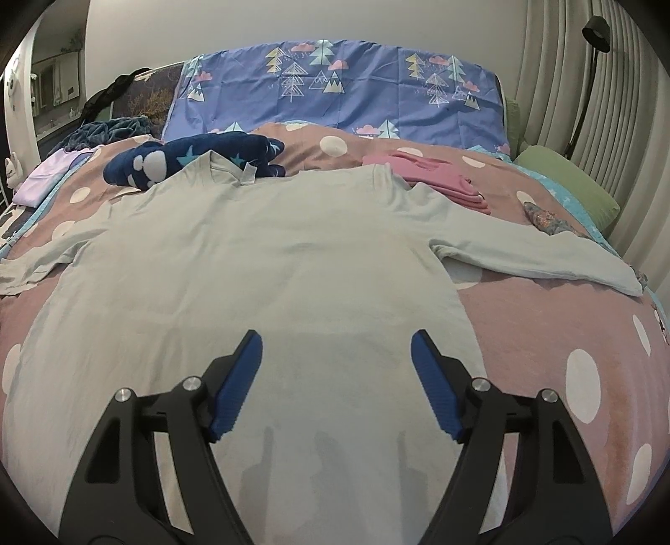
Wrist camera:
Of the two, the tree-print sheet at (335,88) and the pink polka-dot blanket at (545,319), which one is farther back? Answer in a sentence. The tree-print sheet is further away.
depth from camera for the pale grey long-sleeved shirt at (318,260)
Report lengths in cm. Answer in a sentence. It's about 22.8 centimetres away.
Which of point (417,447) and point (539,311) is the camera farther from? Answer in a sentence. Point (539,311), it's more distant.
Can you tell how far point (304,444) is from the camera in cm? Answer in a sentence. Point (304,444) sits about 11.9 centimetres away.
